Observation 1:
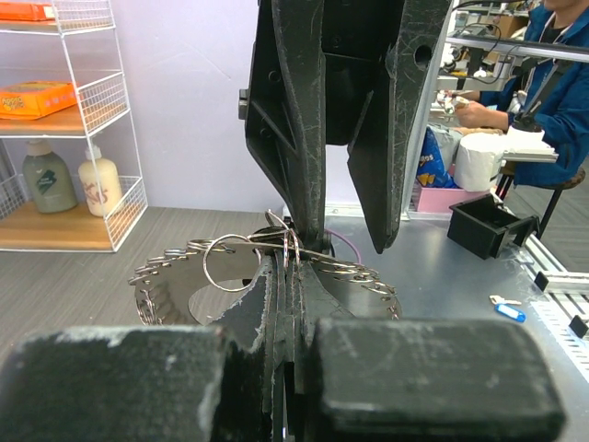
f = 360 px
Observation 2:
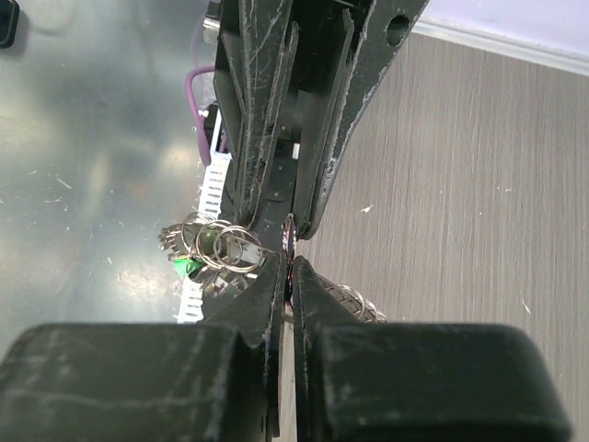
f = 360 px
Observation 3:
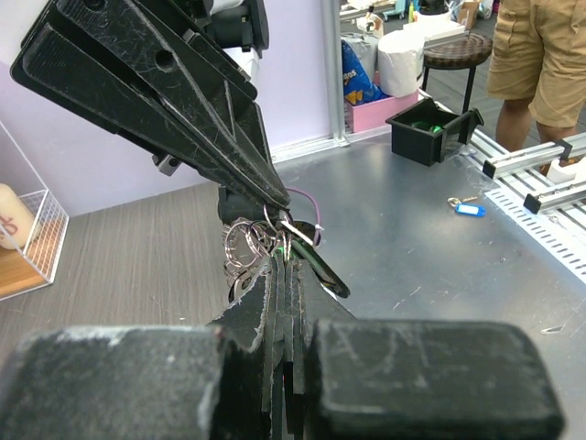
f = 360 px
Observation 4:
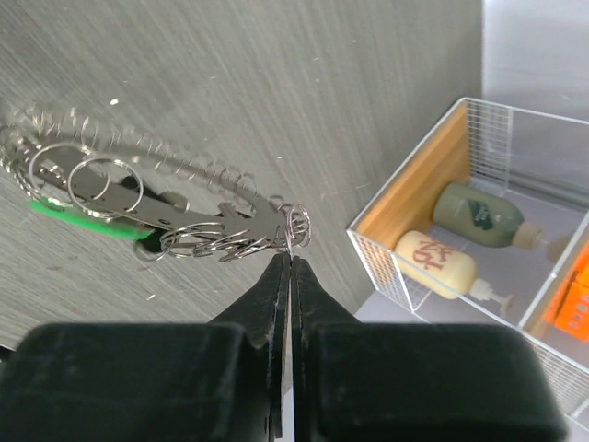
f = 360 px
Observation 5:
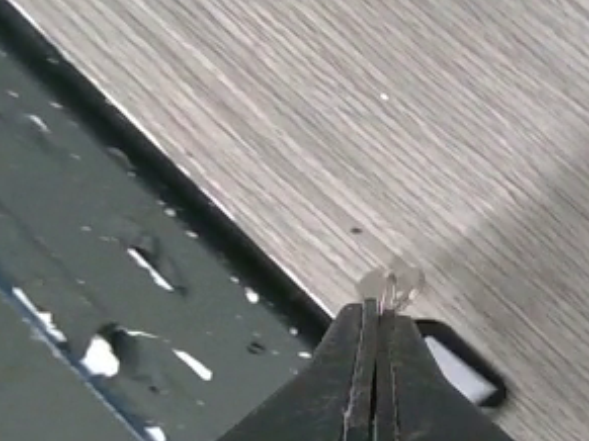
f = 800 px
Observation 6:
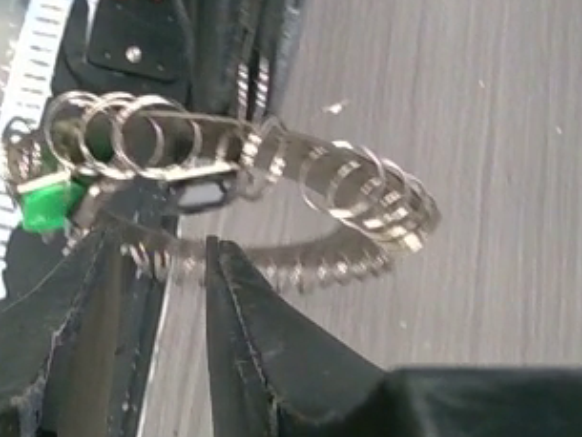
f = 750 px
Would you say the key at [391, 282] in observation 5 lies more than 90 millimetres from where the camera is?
yes
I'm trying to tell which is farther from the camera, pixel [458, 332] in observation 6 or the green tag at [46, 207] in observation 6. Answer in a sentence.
When pixel [458, 332] in observation 6 and the green tag at [46, 207] in observation 6 are compared by camera distance, the farther is pixel [458, 332] in observation 6.
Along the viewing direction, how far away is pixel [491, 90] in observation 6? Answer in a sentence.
The camera is separated from pixel [491, 90] in observation 6 by 622 millimetres.
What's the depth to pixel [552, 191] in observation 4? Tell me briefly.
Pixel [552, 191] in observation 4 sits 653 millimetres from the camera.
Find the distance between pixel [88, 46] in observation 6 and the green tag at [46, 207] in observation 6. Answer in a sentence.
Taking depth into account, pixel [88, 46] in observation 6 and the green tag at [46, 207] in observation 6 are 339 millimetres apart.
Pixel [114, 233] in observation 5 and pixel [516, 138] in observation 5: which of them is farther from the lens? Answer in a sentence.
Comparing how far pixel [114, 233] in observation 5 and pixel [516, 138] in observation 5 are from the camera, the farther is pixel [114, 233] in observation 5.
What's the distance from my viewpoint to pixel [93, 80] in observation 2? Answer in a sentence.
The range from the camera to pixel [93, 80] in observation 2 is 510 millimetres.
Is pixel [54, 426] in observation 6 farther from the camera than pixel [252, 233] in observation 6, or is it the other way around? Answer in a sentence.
Measured from the camera, the farther of pixel [54, 426] in observation 6 and pixel [252, 233] in observation 6 is pixel [252, 233] in observation 6.
